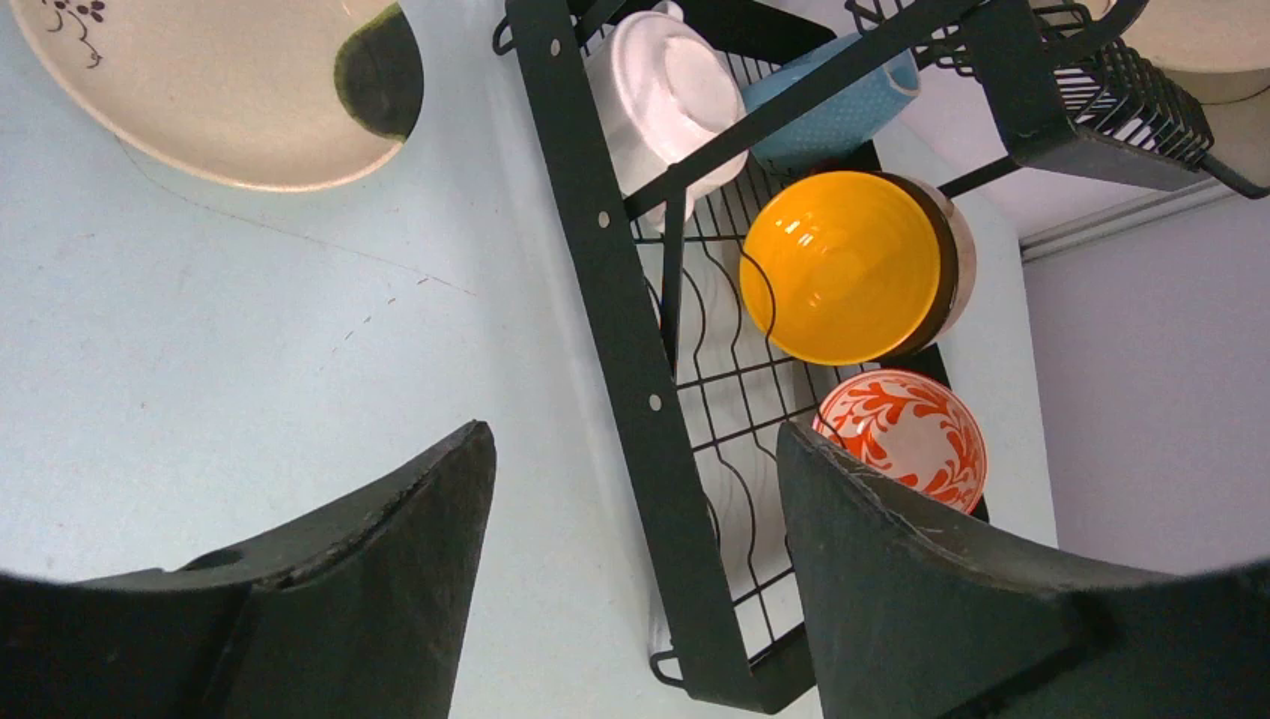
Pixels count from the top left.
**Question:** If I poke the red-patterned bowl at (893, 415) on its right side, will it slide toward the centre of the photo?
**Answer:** yes

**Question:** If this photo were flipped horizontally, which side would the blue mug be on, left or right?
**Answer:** left

